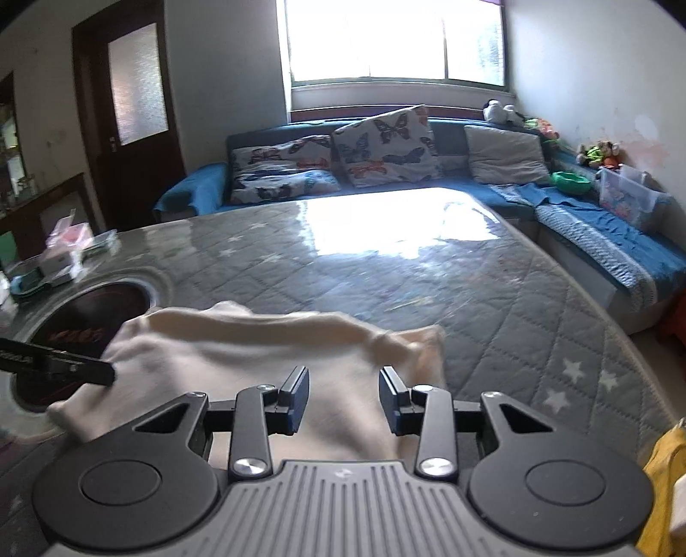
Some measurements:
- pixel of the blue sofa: (493, 191)
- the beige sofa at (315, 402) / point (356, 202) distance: not in this picture
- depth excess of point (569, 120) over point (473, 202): 1.135 m
